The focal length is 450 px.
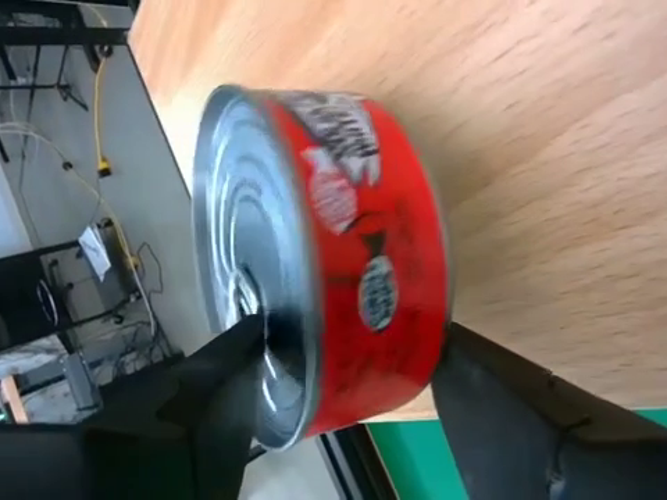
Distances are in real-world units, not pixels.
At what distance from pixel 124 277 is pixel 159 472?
2.969m

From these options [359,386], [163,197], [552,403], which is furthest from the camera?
[163,197]

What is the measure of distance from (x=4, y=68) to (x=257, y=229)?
14.919 ft

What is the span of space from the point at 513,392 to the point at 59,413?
2938 millimetres

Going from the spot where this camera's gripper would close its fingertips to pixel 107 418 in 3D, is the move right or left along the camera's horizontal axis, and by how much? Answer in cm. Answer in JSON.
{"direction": "left", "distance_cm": 3.1}

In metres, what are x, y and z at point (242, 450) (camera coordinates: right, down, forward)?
(-0.016, 0.035, 0.078)

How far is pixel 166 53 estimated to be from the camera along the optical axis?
0.189m

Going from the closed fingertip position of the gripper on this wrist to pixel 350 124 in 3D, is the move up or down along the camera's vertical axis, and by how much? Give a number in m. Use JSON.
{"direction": "up", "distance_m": 0.046}

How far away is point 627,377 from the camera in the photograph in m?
0.093

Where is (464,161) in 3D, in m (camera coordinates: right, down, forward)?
(0.030, -0.020, 0.106)

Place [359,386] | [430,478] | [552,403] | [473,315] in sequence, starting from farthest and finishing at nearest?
[430,478]
[473,315]
[359,386]
[552,403]

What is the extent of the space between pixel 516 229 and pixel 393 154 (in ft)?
0.111

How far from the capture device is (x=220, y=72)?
165 millimetres

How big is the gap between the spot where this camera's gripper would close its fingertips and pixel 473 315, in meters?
0.031

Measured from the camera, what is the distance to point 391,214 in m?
0.086

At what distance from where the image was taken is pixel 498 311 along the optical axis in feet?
0.361

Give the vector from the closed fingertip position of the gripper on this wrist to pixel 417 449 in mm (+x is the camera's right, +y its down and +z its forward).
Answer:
(34, 70, 94)

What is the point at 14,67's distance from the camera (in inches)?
131.97

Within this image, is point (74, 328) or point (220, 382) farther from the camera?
point (74, 328)

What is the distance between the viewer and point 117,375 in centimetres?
254.1

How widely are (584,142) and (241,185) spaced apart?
71 millimetres

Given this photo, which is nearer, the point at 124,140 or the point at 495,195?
the point at 495,195

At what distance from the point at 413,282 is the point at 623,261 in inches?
1.60

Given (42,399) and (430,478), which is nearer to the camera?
(430,478)

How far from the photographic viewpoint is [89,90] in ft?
8.245

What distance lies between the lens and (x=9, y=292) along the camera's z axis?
307.1 centimetres

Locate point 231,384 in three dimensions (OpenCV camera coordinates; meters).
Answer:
(-0.016, 0.021, 0.069)
